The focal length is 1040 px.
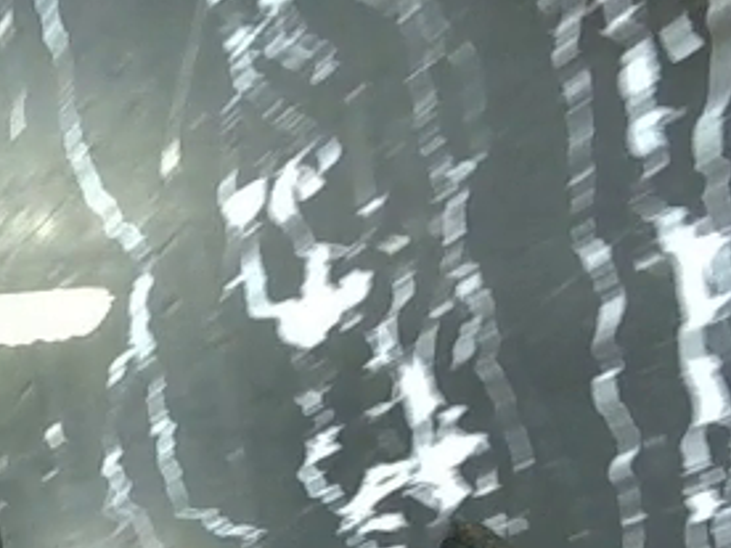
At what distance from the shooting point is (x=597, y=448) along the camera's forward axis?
0.289m

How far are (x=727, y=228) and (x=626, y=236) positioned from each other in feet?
0.135

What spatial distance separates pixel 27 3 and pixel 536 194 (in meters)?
0.136

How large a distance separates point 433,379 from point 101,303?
0.087 m

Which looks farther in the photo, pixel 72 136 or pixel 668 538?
pixel 668 538

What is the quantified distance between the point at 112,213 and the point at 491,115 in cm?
10.5

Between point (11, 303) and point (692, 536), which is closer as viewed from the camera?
point (11, 303)

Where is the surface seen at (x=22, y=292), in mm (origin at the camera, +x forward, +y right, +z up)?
(202, -68, -3)

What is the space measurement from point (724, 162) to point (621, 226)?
0.046m

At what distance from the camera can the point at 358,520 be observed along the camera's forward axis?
0.245 metres

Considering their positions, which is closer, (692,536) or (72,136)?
(72,136)

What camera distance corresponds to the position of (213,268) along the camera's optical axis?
22.6 cm

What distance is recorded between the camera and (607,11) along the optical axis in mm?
296

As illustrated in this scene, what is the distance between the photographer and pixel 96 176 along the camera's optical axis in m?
0.212

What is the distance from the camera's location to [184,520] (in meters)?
0.219

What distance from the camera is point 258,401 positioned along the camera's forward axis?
23.1 cm

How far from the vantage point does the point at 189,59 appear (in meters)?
0.225

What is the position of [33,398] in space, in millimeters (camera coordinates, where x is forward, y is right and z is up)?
(202, -67, -25)

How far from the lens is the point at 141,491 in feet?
0.702

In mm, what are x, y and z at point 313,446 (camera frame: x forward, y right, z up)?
(239, -12, -40)

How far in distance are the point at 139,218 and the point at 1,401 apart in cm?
4.8
